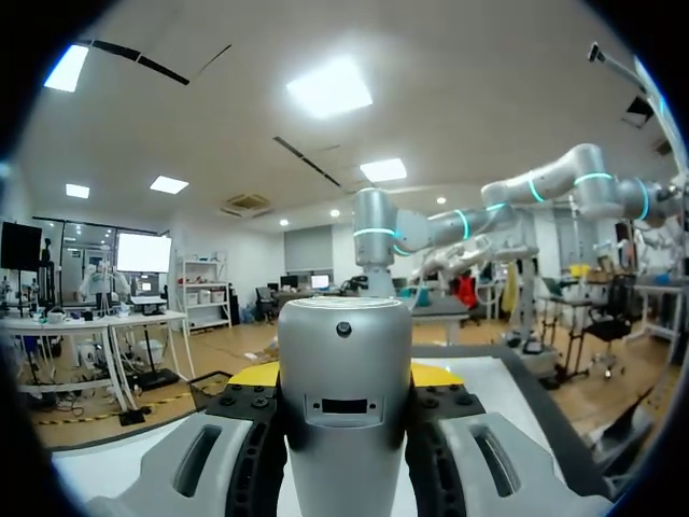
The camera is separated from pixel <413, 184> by 3.74m.
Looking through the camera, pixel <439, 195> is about 4.04m away.
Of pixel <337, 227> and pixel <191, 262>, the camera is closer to pixel <191, 262>.
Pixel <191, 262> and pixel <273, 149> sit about 2.94m from each other.
